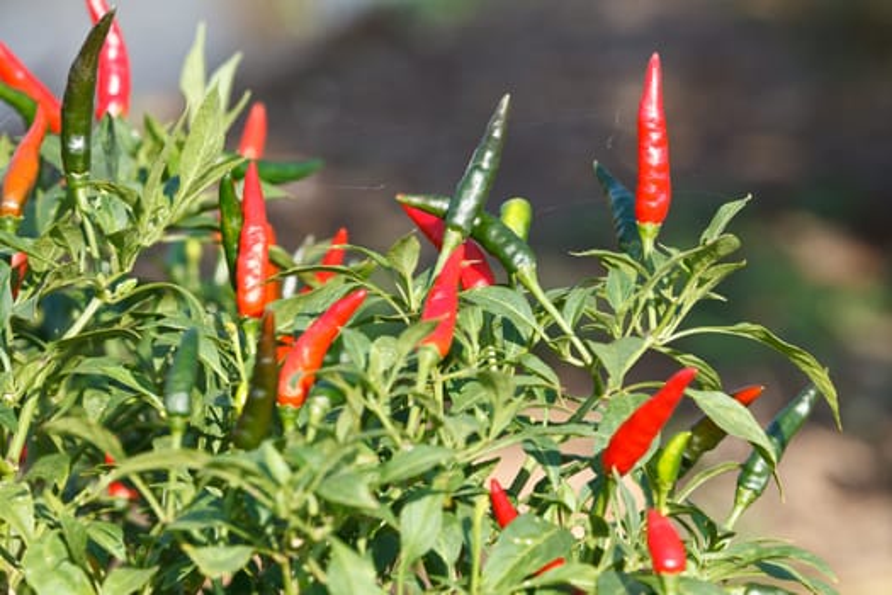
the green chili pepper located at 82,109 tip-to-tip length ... 5 cm.
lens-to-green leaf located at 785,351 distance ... 57 cm.
